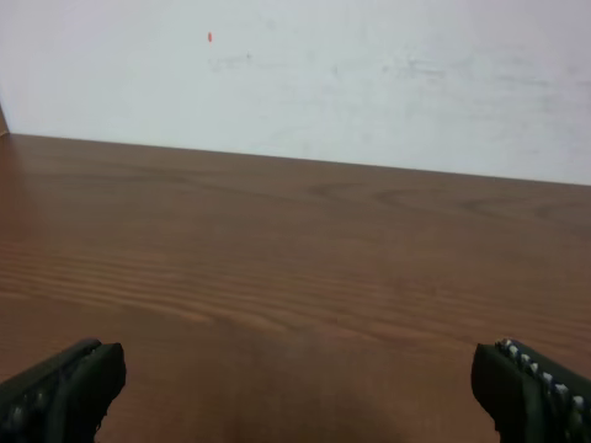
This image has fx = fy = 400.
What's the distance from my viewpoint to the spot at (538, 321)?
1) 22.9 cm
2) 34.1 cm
2

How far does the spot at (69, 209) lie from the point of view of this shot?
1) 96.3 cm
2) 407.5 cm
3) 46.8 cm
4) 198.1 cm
3

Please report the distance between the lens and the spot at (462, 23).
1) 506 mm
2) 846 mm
1

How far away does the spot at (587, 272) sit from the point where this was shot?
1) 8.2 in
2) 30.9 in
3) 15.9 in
3

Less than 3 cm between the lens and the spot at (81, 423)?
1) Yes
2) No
2

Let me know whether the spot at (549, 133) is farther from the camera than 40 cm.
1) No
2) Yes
2

